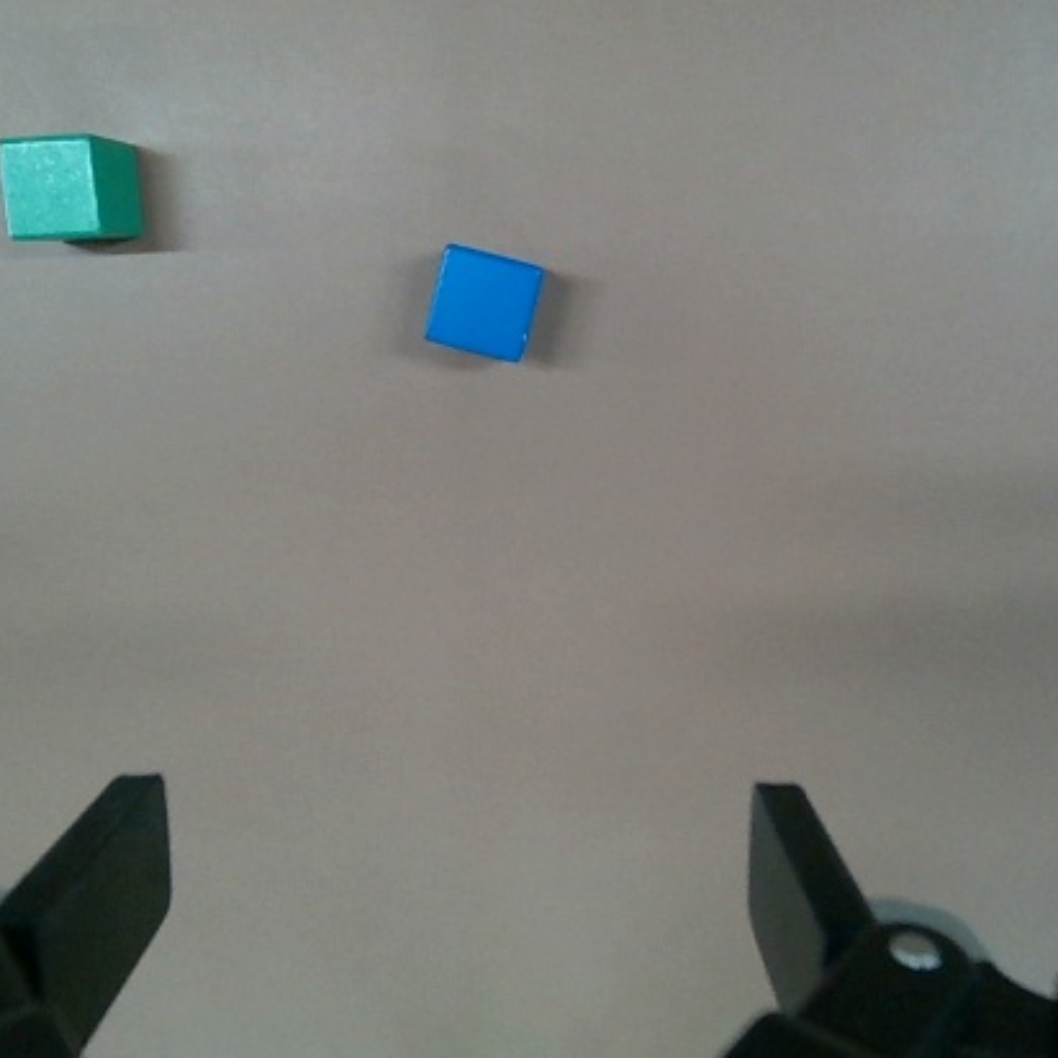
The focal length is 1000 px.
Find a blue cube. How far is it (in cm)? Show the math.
Pixel: (484, 306)
Edges: (433, 290), (535, 317)
Apparent size = √((535 − 433)² + (317 − 290)²) = 106 px
Real size ≈ 5.2 cm
Distance = focal length × real size / apparent size = 1000 × 5.2 / 106 = 49.1 cm
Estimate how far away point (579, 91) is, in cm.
52.2
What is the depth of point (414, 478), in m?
0.56
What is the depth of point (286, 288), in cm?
54.8
